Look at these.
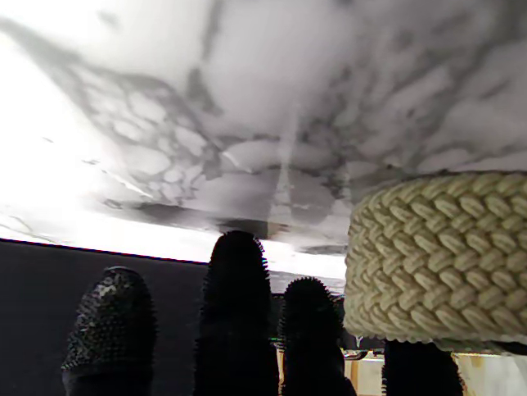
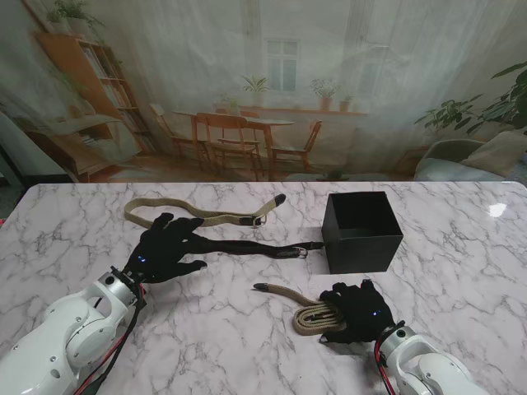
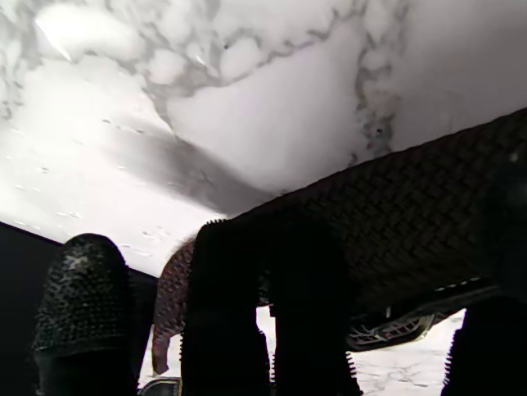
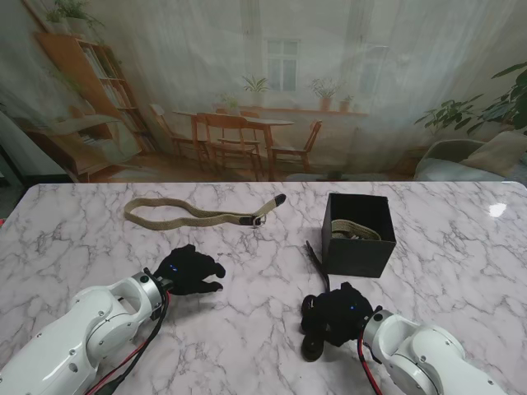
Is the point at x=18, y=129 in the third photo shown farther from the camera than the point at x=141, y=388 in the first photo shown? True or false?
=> True
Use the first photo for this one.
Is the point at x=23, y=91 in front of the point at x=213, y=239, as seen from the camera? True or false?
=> True
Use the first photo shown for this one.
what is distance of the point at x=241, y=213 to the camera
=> Approx. 119 mm
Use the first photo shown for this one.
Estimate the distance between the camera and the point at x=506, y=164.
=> Approx. 74 mm
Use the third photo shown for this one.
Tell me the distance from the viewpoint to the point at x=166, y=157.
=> Approx. 138 mm
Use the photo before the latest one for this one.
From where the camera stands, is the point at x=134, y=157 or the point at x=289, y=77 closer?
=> The point at x=289, y=77
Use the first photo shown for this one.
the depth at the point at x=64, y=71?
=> Approx. 68 mm
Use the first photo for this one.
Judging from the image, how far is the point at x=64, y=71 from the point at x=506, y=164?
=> Approx. 71 mm
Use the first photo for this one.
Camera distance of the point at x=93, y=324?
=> Approx. 108 mm
